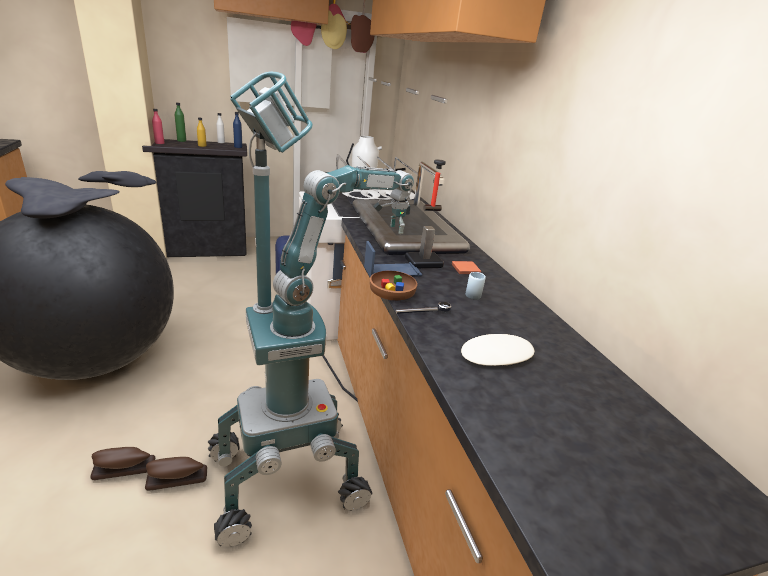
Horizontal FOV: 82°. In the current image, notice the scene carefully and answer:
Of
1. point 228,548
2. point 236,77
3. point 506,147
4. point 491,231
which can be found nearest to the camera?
point 228,548

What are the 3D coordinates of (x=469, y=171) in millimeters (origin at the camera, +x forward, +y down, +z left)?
(2998, -790, -580)

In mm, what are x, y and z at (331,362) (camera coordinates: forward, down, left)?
(2844, 479, 338)

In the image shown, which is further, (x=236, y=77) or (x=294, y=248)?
(x=236, y=77)

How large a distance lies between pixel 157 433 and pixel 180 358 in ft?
2.01

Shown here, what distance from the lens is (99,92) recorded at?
3.19 metres

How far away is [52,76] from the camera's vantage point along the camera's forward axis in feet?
11.46

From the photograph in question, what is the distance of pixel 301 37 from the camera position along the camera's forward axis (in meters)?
3.64

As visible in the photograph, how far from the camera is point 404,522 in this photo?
1.81m

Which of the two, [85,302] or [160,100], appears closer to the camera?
[85,302]

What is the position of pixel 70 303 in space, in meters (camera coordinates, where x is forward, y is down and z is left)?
(2.028, 0.071, 1.438)

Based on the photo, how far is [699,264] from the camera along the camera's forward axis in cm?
149.4

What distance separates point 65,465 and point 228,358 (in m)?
0.97

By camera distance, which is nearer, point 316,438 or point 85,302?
point 316,438

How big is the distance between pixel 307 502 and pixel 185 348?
138.7cm

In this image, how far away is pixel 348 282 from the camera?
2645 mm

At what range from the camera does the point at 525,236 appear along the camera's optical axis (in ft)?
7.95

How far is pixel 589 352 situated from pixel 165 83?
3.87 m

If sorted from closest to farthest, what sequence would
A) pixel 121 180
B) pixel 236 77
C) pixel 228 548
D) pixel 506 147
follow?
pixel 228 548, pixel 121 180, pixel 506 147, pixel 236 77

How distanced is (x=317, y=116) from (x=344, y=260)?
2.05 meters

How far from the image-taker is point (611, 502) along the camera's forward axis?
3.407 feet

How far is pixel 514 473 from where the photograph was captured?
1.08 metres

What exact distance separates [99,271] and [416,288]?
59.66 inches
